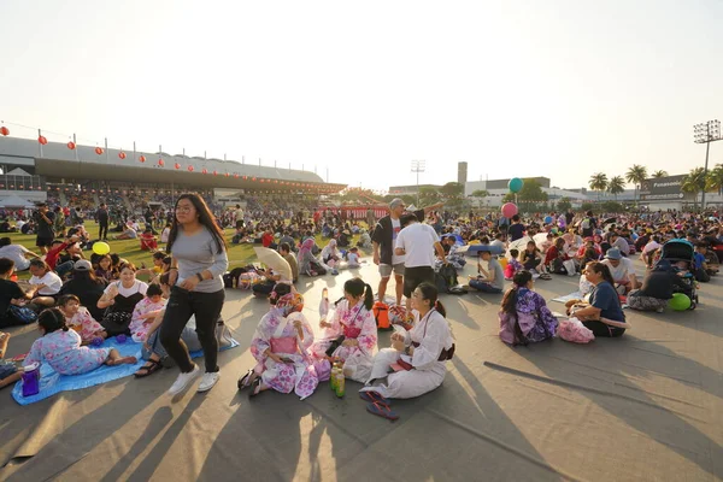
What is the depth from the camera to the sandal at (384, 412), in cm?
303.7
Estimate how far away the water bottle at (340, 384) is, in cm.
334.4
